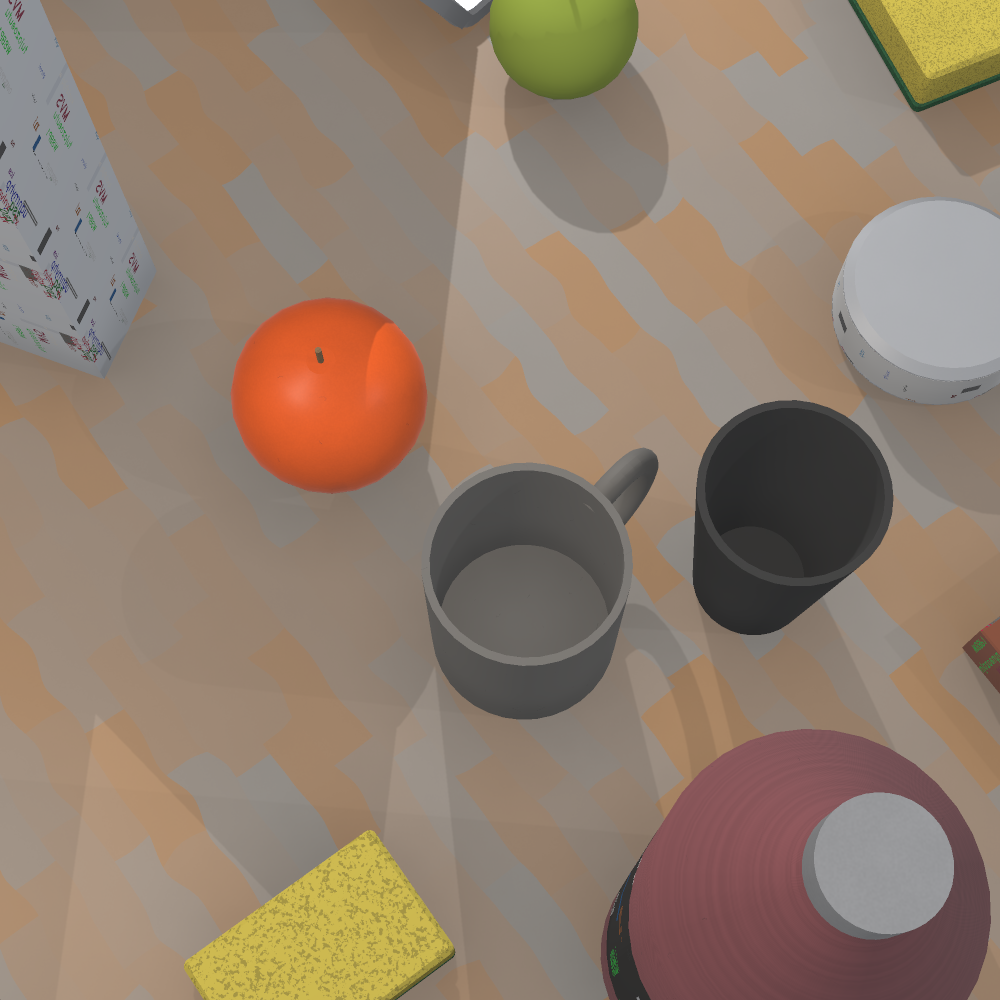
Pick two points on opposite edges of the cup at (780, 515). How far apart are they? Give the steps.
Physical size ≈ 6.8 cm
Endpoints: (715, 435), (836, 584)
Size in the image = sqrt((836 - 715)^2 + (584 - 435)^2) = 192 px
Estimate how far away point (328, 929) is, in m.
0.640
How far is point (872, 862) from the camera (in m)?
0.368
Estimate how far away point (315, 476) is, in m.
0.676
